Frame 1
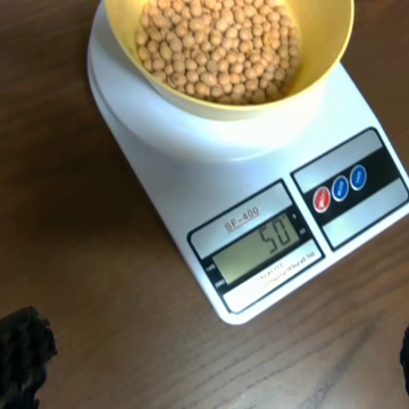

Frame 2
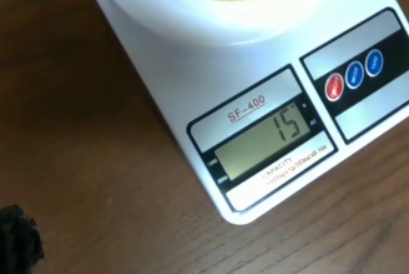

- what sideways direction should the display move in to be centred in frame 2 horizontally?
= left
